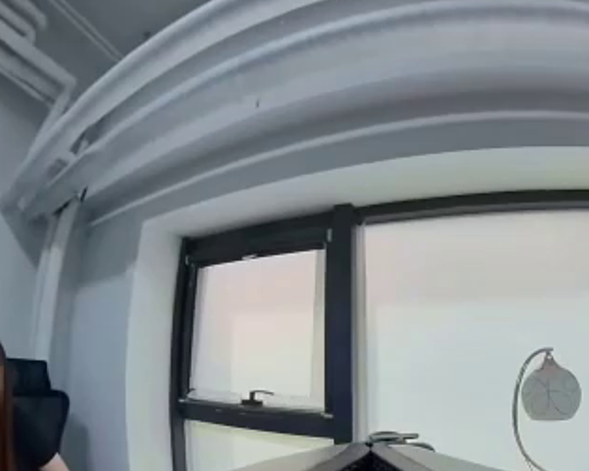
**Question:** what depth is the point at (535, 306) at
Give it in millimetres.
**Answer:** 779 mm

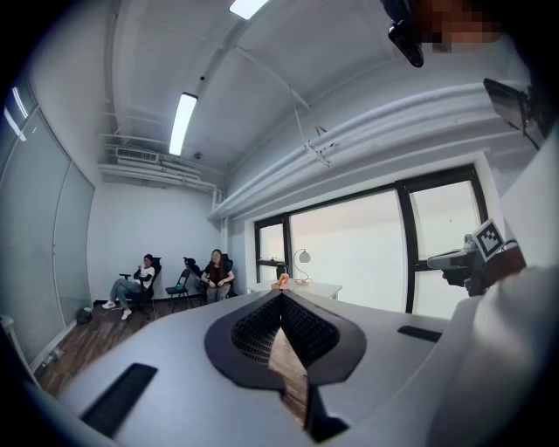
**Question:** what depth is the point at (206, 116) at
Give it in millimetres.
**Answer:** 1644 mm

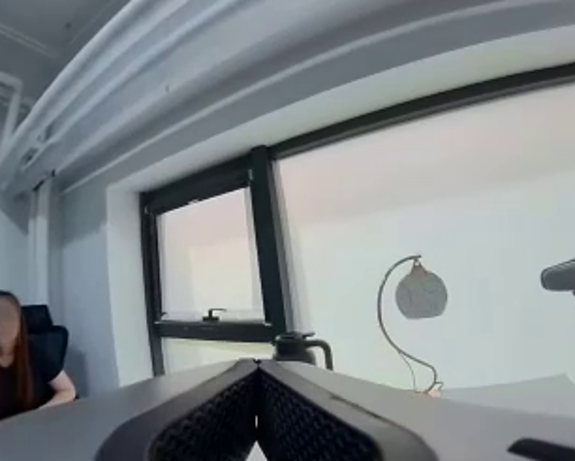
**Question:** what depth is the point at (4, 239) at
Give it in millimetres.
**Answer:** 1580 mm

